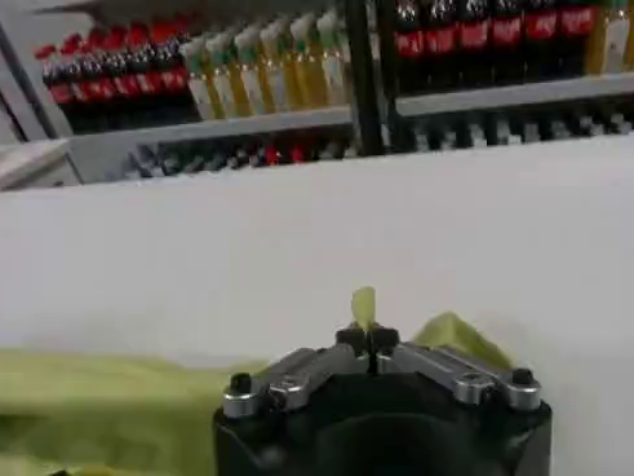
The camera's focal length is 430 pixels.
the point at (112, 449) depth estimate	11.2 inches.
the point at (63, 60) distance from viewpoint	48.3 inches.
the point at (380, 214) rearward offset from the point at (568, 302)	6.5 inches.
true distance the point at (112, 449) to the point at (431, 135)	43.1 inches.
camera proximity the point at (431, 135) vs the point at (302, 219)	The point at (302, 219).
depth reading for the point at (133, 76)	47.0 inches.
